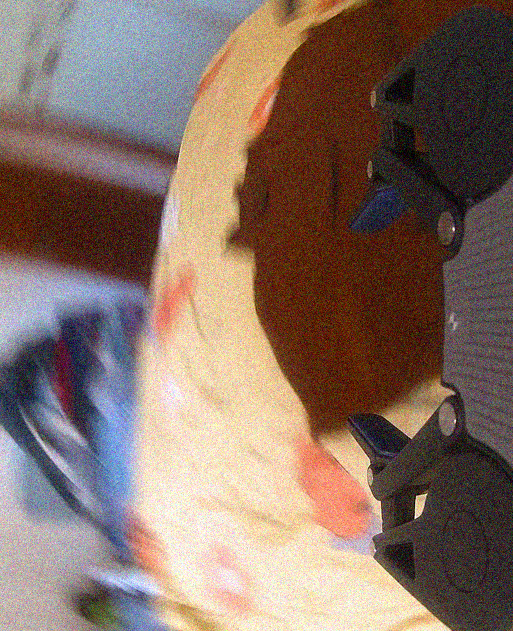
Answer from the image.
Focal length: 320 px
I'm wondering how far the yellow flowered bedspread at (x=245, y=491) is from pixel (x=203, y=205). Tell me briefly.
They're about 0.386 metres apart.
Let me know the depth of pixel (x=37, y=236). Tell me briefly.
Roughly 1.928 metres.
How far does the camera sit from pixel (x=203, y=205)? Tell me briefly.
0.465 metres or so.
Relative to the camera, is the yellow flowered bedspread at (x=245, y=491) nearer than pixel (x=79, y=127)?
yes
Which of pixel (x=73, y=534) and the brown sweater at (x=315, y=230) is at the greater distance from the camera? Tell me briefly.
I think pixel (x=73, y=534).
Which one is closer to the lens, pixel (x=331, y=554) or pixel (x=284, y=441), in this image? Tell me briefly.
Pixel (x=331, y=554) is nearer the lens.
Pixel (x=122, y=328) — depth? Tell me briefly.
About 1.854 metres.
